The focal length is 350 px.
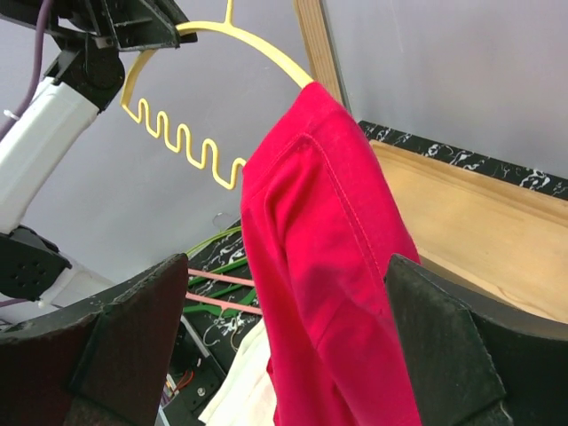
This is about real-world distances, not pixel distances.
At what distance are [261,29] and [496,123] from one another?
1.871 feet

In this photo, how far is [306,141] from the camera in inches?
8.55

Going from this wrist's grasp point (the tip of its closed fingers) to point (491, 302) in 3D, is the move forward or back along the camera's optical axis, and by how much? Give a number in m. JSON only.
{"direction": "back", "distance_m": 0.057}

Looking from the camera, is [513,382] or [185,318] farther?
[185,318]

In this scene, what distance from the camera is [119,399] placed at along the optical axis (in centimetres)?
8.8

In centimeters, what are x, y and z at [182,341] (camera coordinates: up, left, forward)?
(-24.0, 20.3, 66.7)

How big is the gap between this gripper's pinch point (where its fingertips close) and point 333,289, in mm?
94

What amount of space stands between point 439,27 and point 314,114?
0.633 metres

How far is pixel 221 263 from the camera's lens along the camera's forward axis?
844 mm

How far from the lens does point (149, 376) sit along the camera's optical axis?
0.107 metres

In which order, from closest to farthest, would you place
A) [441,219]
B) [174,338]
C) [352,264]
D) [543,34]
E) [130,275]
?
[174,338], [352,264], [543,34], [441,219], [130,275]

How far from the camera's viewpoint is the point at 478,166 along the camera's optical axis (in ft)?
2.587

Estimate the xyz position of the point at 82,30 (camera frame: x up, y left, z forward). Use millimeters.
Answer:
(201, 222, 371)

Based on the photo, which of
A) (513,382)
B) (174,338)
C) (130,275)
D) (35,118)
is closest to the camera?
(513,382)

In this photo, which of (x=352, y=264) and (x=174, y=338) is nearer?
(x=174, y=338)

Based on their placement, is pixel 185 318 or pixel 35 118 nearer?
pixel 35 118

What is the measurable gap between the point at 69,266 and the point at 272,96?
0.653m

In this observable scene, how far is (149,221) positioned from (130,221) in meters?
0.044

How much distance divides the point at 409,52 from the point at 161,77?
547mm

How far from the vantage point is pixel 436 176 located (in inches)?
31.25

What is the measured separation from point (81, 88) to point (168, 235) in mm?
551

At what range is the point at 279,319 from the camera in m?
0.265

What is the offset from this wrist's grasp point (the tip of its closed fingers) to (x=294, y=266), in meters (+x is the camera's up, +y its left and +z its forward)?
(-0.015, -0.006, 0.090)

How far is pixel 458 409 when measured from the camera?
8.7 cm

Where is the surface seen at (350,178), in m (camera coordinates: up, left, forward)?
(0.022, -0.037, 0.206)

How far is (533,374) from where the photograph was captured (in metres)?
0.060

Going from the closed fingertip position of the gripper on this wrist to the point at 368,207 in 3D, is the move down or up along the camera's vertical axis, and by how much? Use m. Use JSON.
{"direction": "up", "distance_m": 0.025}
